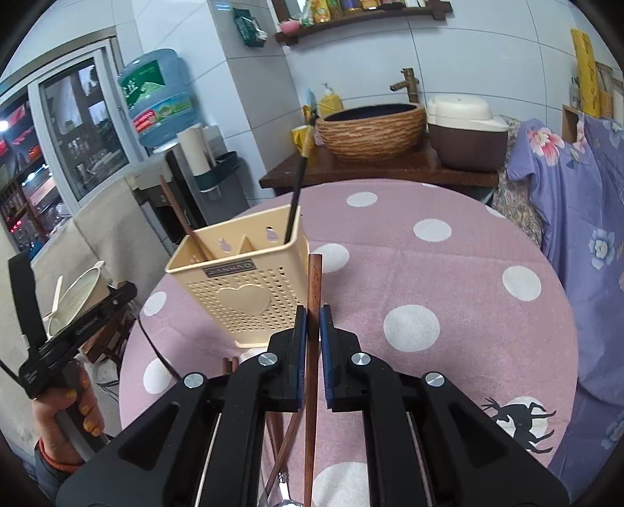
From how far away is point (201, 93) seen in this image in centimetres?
72.1

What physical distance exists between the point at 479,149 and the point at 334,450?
64.3 centimetres

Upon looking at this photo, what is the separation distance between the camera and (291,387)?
65 mm

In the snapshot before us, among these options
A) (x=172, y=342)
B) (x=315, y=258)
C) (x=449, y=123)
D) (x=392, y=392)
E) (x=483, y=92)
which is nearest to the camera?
(x=392, y=392)

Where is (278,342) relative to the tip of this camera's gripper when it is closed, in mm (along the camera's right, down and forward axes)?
(-15, 0, -38)

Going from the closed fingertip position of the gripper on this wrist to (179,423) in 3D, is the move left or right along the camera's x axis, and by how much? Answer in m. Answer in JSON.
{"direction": "left", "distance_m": 0.035}

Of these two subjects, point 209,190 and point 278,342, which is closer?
point 278,342

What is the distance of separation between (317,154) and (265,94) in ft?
1.112

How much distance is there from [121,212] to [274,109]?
787mm

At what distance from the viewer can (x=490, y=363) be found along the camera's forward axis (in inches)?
7.43

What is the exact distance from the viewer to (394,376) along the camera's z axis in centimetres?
6.4

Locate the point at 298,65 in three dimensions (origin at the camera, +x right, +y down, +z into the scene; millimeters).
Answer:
(-68, -870, 870)

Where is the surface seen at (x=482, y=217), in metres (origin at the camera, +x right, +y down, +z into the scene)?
(0.322, -0.065, 0.369)

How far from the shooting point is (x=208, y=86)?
692mm

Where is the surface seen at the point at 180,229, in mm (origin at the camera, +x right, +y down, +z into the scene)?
(-613, -105, 989)

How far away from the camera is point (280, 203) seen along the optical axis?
60.9 centimetres

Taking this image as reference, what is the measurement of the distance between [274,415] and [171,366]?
0.200m

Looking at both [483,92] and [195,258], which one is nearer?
[195,258]

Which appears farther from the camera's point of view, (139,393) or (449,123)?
(449,123)

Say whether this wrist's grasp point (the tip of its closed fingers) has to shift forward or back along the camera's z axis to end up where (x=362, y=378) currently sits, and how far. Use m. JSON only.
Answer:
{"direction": "back", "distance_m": 0.060}

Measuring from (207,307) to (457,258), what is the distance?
13.77 inches

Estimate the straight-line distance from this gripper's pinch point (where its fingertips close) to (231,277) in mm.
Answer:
111

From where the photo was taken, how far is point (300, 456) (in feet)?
0.574

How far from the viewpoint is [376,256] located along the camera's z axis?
1.219ft

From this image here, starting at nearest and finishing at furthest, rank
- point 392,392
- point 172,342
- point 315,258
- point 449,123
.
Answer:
point 392,392 < point 315,258 < point 172,342 < point 449,123

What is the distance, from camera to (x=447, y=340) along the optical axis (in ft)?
0.760

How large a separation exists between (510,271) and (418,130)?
53.1 centimetres
